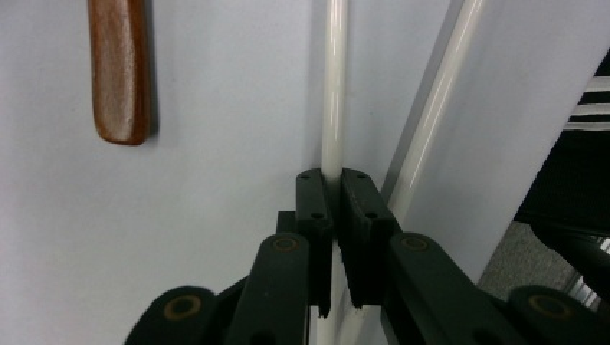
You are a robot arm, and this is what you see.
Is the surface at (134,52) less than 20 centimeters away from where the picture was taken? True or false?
True.
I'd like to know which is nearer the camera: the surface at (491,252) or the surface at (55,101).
The surface at (55,101).
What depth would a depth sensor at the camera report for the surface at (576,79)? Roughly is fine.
10 centimeters.
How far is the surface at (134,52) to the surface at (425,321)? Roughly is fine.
10 centimeters.
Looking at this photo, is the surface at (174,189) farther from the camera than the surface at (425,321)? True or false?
True.
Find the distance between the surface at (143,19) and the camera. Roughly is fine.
9 centimeters.
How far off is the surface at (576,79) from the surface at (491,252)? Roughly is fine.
7 centimeters.
